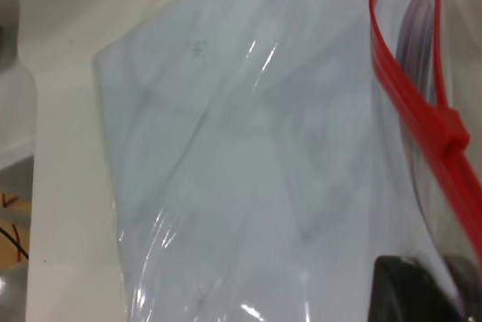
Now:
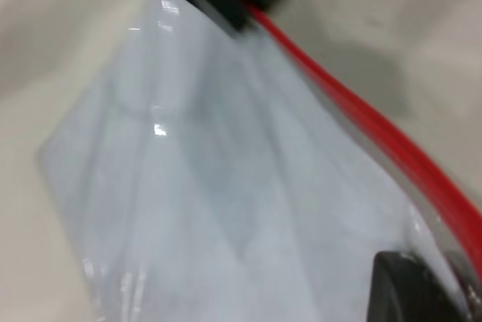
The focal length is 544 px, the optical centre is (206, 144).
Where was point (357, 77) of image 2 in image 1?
out of view
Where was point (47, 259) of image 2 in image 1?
[112, 214]
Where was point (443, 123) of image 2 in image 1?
out of view
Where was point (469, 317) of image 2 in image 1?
on the gripper
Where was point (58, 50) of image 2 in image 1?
out of view
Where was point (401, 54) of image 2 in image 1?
out of view
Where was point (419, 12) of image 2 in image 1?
out of view
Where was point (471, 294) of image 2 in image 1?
on the gripper
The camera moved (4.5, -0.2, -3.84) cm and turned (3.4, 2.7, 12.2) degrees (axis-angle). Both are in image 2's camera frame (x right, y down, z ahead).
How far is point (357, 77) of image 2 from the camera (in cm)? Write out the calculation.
Match in image 1: out of view, so can't triangulate
Estimated depth ≈ 26.2 cm
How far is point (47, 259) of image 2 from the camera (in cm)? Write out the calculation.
Match in image 1: (112, 214)
Lens distortion: small
With the camera's turn undone = (112, 214) rotated by (-3.4, -2.7, -12.2) degrees = (105, 269)
Parallax in x = 105 − 47 = 58 px
Pixels from centre = 105 − 206 = -101 px
Depth = (focal length × move right − pixels from centre × move ahead) ÷ parallax = (544 × 4.5 − (-101) × (-3.84)) ÷ 58 = (2448 − 387.84) ÷ 58 = 2060.16 ÷ 58 = 35.5 cm
